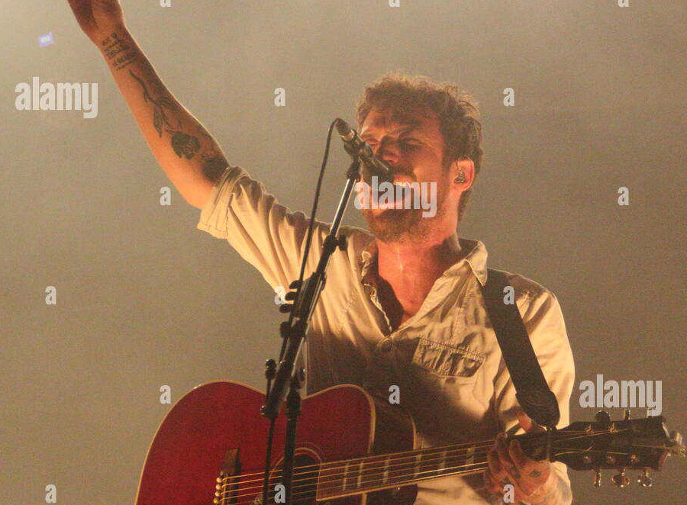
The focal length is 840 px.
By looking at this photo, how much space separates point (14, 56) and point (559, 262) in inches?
95.9

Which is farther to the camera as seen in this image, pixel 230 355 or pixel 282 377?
pixel 230 355

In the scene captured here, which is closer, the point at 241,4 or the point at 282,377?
the point at 282,377

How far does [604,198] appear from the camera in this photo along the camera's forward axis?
10.8 ft

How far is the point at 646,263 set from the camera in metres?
3.26

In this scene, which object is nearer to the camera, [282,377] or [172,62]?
[282,377]

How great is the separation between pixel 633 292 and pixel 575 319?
0.86 feet

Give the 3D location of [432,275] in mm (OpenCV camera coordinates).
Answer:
(350, 89, 3281)

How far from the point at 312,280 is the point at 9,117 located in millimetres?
1566

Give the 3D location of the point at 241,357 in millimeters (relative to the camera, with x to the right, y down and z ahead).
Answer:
(-406, 420, 3400)

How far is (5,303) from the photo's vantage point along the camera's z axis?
355cm

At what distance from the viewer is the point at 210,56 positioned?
3521mm

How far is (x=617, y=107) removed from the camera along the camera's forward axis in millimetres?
3311

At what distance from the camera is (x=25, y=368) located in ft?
11.6

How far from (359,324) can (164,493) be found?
0.96 meters

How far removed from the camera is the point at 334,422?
3023 millimetres

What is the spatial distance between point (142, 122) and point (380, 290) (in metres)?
1.21

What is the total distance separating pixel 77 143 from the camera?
357 centimetres

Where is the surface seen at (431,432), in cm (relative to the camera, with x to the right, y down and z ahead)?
(33, 67, 311)

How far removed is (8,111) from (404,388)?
204cm

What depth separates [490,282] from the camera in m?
3.26
